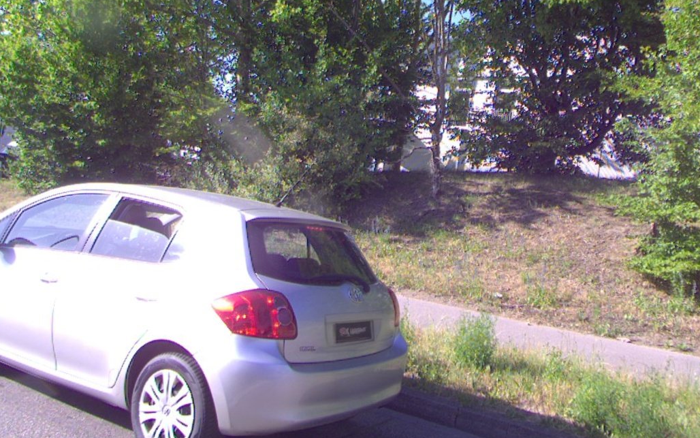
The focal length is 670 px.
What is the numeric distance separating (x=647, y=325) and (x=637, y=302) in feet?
2.78

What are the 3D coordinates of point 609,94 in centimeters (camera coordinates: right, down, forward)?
(527, -244, 1337)

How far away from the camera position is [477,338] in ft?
20.2

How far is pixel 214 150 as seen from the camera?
49.5ft

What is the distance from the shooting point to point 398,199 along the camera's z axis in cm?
1451

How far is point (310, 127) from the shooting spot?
1410 centimetres

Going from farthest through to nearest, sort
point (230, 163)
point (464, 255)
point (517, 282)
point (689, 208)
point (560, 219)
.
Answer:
point (230, 163) → point (560, 219) → point (464, 255) → point (517, 282) → point (689, 208)

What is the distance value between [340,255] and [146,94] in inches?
593

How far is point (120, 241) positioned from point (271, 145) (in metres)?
10.3

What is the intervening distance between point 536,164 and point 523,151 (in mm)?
769

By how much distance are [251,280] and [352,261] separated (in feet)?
2.86

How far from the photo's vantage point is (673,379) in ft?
19.4

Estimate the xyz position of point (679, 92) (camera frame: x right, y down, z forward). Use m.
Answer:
(5.10, -1.88, 10.10)

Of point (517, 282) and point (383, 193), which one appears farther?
point (383, 193)

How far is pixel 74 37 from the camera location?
16.5 m

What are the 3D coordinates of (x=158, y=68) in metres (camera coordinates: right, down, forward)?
(-4.83, -3.66, 17.34)

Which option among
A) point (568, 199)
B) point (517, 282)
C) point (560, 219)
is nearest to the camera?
point (517, 282)

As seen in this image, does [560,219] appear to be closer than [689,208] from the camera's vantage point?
No

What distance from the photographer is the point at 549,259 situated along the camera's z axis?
1126cm

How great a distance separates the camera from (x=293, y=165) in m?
13.6

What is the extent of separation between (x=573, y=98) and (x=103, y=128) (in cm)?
1118

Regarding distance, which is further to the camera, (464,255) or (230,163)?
(230,163)

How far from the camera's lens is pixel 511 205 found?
13.6m
